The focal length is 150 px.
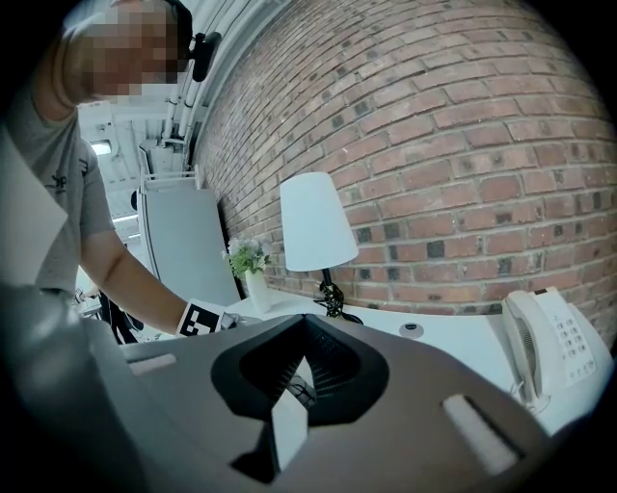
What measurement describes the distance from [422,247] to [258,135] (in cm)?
81.7

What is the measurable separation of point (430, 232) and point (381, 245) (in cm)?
13.0

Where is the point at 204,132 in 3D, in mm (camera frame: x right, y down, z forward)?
(-1183, -1272, 1210)

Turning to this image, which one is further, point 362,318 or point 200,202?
point 200,202

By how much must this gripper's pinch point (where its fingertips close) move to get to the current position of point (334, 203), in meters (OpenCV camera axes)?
(0.054, -0.128, 0.157)

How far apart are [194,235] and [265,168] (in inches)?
26.53

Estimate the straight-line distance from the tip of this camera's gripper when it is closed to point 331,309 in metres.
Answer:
0.245

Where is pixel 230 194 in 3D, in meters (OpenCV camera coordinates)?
(-0.546, -0.349, 0.926)

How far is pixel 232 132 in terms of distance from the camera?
0.772 metres

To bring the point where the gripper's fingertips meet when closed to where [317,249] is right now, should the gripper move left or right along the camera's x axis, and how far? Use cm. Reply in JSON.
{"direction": "right", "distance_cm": 2.3}

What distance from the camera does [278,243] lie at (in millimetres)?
674

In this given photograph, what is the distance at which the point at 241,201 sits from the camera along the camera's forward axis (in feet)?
2.751

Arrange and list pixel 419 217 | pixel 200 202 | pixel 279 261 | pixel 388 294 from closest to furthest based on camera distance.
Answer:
pixel 419 217, pixel 388 294, pixel 279 261, pixel 200 202

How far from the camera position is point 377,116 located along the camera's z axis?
11.40 inches

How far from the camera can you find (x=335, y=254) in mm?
250

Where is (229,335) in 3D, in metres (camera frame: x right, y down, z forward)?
(-0.043, 0.050, 0.066)

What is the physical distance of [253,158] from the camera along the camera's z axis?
26.47 inches

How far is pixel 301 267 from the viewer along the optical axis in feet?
0.858

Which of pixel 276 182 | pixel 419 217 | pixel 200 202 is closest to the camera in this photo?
pixel 419 217

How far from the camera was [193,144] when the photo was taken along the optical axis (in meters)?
1.663

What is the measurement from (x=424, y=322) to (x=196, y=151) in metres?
2.753

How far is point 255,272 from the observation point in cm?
51.0

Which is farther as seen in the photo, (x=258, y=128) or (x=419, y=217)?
(x=258, y=128)

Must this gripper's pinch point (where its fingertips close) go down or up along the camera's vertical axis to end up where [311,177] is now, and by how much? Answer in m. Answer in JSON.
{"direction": "up", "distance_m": 0.177}

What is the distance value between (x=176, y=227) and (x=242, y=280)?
1.975 feet

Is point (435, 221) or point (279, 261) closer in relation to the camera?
point (435, 221)

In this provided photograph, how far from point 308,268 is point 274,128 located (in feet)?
2.069
